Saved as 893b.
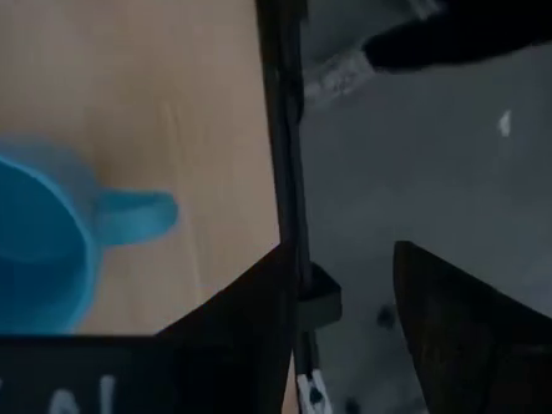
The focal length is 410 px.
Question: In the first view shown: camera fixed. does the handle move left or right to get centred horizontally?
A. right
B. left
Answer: A. right

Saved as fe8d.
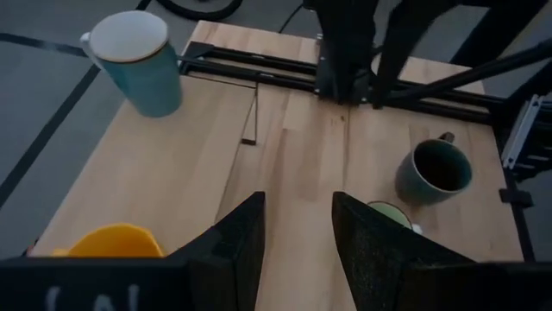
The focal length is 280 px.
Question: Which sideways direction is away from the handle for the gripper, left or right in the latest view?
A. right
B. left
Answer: A. right

